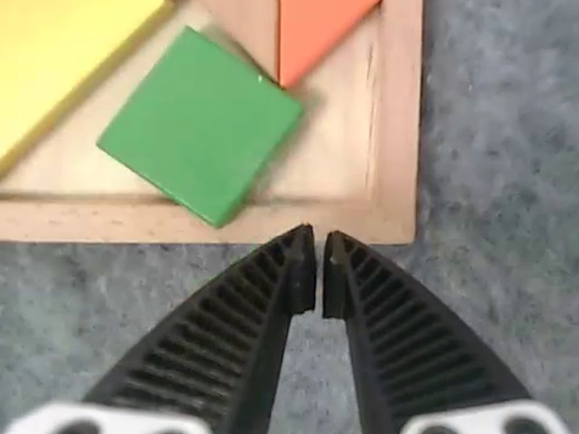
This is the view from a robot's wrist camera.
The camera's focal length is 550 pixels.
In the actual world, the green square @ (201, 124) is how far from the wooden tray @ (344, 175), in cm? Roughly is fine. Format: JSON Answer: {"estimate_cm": 4}
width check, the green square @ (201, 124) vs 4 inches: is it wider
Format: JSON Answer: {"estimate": false}
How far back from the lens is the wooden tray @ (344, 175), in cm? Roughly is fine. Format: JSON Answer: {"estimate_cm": 15}
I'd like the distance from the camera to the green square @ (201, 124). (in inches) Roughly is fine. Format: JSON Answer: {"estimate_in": 5}
